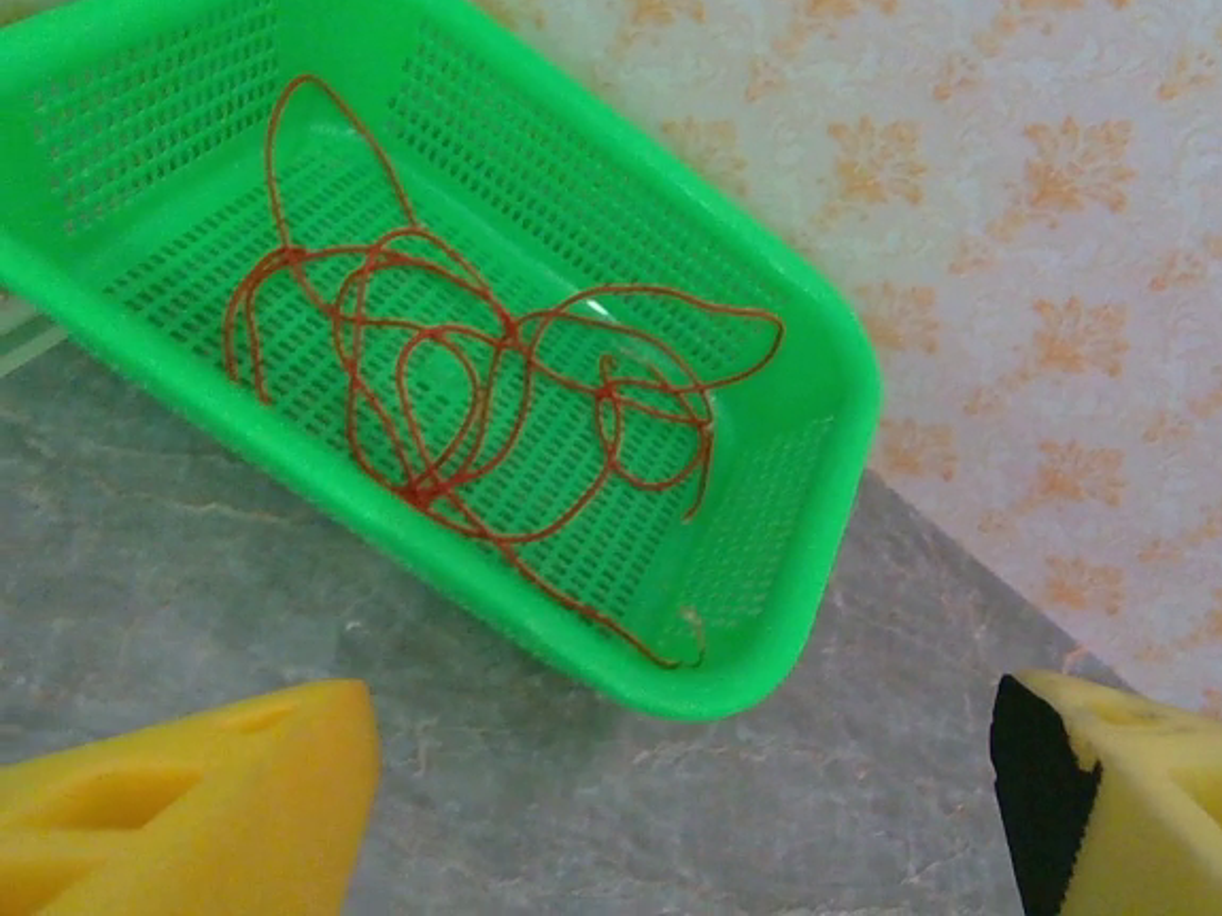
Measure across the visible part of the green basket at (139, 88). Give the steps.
Physical span ≈ 37.4 cm
Opposite edges: (44, 14), (834, 560)
Span in pixels = √((834 - 44)² + (560 - 14)²) = 960 px
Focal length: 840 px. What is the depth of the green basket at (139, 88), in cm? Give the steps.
Depth = focal length × physical span / span in pixels = 840 × 37.4 / 960 = 32.7 cm
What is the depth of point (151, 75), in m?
0.35
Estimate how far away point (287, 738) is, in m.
0.08
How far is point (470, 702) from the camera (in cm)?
35.6
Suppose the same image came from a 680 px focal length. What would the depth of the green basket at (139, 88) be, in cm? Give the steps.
Depth = focal length × physical span / span in pixels = 680 × 37.4 / 960 = 26.5 cm
